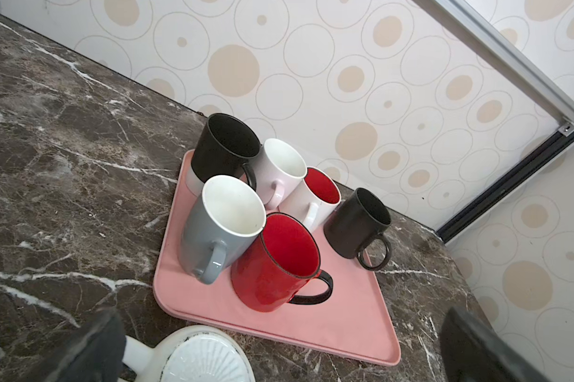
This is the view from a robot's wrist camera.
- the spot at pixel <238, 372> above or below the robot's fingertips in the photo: below
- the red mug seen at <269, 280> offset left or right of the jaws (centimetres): left: 1.1
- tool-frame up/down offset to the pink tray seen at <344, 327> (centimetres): down: 34.0
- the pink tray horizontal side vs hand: right
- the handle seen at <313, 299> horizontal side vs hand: right
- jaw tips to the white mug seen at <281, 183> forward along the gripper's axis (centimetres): 32.8
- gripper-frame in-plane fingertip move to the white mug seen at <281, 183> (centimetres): right: 0.3 / down: 16.6
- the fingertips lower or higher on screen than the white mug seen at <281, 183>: lower
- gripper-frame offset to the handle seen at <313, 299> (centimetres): right: 4.4 / down: 26.2 / forward: 22.0
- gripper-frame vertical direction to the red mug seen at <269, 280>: down
